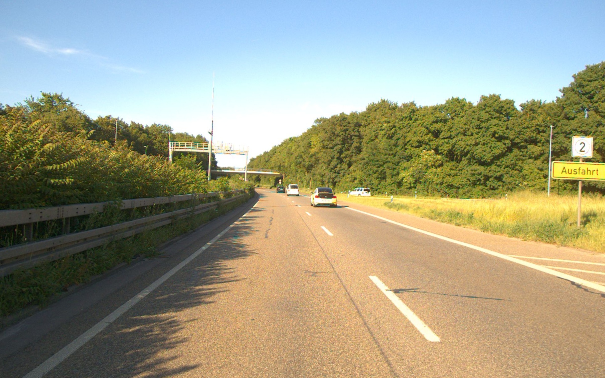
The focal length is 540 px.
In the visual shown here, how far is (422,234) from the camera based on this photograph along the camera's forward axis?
18.3 m

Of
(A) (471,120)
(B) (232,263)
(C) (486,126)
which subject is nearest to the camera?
(B) (232,263)

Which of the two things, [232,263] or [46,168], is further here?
[232,263]

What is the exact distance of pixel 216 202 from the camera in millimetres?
25809

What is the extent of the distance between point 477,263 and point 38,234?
331 inches

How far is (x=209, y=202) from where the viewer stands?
24014mm

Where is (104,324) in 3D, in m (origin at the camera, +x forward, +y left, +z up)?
(6.05, 2.22, -1.45)

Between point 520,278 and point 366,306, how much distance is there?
393 cm

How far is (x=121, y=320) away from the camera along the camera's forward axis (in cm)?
614

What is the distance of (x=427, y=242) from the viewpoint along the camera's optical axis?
50.8 feet

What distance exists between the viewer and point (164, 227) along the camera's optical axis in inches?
592

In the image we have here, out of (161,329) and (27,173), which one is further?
(27,173)

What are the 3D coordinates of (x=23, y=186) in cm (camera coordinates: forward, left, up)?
(742, 385, 3)

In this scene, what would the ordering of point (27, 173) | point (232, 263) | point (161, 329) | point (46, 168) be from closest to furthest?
point (161, 329)
point (27, 173)
point (46, 168)
point (232, 263)

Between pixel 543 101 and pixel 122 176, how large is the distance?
249 ft

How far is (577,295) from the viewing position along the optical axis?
26.5 ft

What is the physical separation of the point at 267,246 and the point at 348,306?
6916mm

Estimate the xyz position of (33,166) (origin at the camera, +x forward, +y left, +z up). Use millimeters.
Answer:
(7017, 3504, 285)

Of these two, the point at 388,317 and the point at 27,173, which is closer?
the point at 388,317

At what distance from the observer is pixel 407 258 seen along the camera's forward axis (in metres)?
11.8

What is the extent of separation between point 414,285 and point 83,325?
497 cm

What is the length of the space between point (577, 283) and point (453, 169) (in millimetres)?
72716

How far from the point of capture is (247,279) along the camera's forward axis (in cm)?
896
